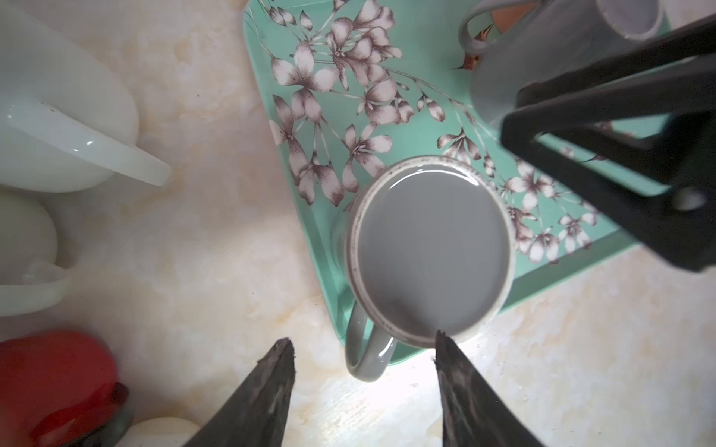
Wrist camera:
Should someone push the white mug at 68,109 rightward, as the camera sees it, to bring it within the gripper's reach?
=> yes
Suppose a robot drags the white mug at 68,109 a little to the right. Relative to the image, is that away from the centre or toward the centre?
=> toward the centre
